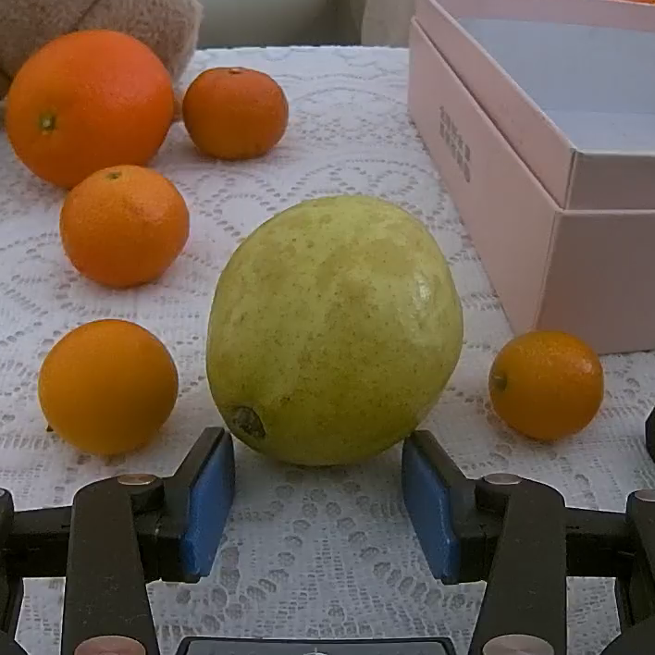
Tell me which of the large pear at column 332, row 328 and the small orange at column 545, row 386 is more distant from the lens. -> small orange
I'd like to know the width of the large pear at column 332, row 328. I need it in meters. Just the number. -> 0.056
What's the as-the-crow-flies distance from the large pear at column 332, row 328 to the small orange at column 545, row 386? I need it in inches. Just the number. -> 2.4
